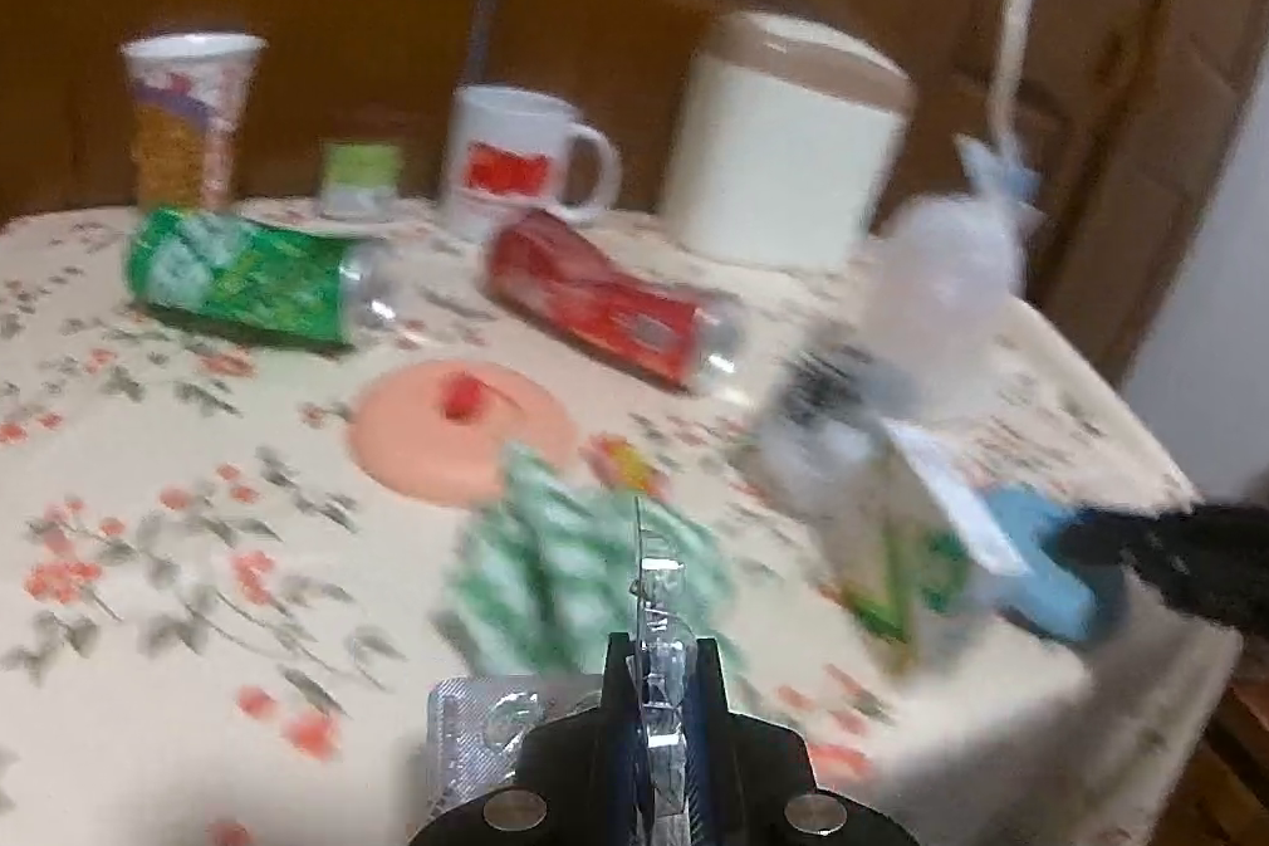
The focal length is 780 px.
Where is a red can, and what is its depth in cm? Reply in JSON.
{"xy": [677, 335], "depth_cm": 39.3}
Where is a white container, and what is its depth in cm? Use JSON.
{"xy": [789, 136], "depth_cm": 55.3}
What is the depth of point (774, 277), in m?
0.619
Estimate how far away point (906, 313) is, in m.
0.413
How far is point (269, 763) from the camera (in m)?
0.199
